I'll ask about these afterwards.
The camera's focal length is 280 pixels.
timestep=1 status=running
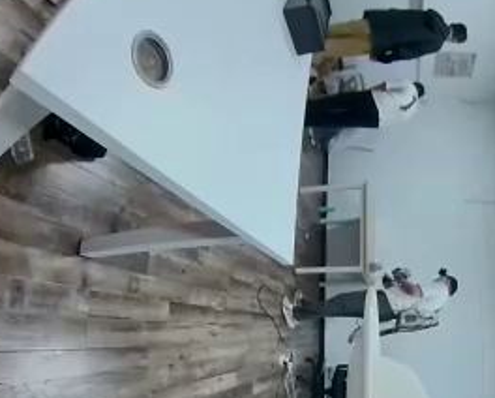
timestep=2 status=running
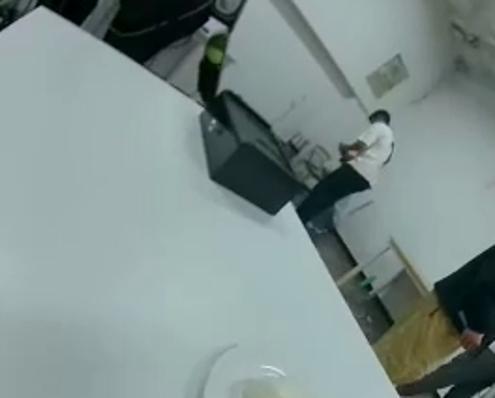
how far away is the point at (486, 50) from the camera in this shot 8.9 feet
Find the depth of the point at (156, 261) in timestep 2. 0.9 feet
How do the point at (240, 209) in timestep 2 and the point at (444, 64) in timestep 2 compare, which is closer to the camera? the point at (240, 209) in timestep 2
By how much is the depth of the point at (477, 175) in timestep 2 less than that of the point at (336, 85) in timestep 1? 3.5 feet
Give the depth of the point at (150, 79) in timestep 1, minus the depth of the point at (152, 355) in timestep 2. 0.5 feet
